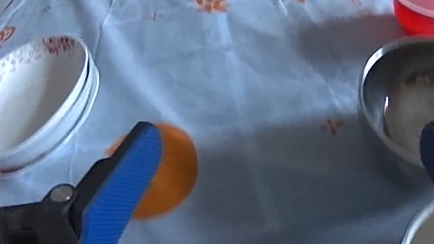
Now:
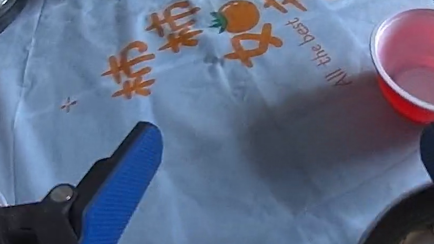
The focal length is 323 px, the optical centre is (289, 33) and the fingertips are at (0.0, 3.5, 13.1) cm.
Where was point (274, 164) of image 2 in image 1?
[316, 53]
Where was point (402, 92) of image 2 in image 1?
[411, 6]
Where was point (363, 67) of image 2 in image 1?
[385, 11]
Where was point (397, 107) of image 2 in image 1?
[408, 19]
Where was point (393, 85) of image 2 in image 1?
[405, 2]
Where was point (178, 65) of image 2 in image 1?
out of view
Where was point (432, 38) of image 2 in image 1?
out of view
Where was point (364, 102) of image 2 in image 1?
[383, 29]
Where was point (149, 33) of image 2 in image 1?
out of view
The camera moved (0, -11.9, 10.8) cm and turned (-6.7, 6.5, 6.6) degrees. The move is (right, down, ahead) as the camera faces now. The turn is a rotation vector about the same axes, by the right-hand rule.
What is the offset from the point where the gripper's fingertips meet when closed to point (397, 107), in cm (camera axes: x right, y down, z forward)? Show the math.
Match in image 1: (408, 19)
Lens distortion: small
Corrected for the turn = (408, 19) rotated by (6.7, -6.5, -6.6) degrees = (365, -29)
Parallax in y = -29 − 107 = -136 px
Pixels from centre = -29 − 33 = -62 px
Depth = (focal length × move down − pixels from centre × move ahead) / parallax = (323 × (-11.9) − (-62) × 10.8) / (-136) = (-3843.7 − (-669.6)) / (-136) = -3174.1 / (-136) = 23.3 cm
Right of the camera ≈ 8.3 cm
Down from the camera ≈ 5.6 cm
Offset = (right, down, depth) − fingertips = (8.3, 5.6, 23.3) − (0.0, 3.5, 13.1) = (8.3, 2.1, 10.2) cm
Between the fingers? no
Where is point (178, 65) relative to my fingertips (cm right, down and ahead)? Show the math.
Match in image 1: out of view, so can't triangulate
Depth ≈ 30.7 cm
Right of the camera ≈ -11.2 cm
Down from the camera ≈ 3.2 cm
Offset = (right, down, depth) − fingertips = (-11.2, 3.2, 30.7) − (0.0, 3.5, 13.1) = (-11.2, -0.3, 17.6) cm
Between the fingers? no
